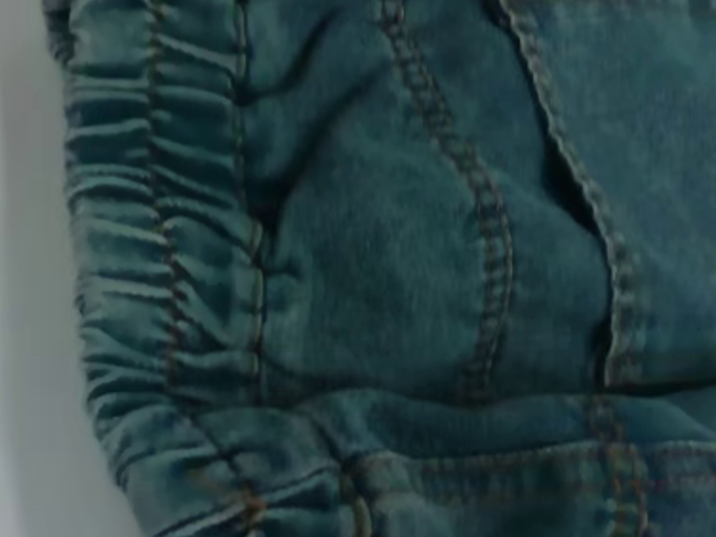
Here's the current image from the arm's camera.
Length of the straight line joining the point at (252, 496) and the point at (406, 174)? Give it in centimetres. A rough figure will do. Leave out the unit.
=> 8
Give a pixel on the waistband, and its distance along the optical axis in centimetres. (Use N/A if it's out of view.)
=> (174, 339), 22 cm
Report the depth value at the point at (143, 75). Give it in centimetres. A rough figure will do. Leave out the unit.
=> 23
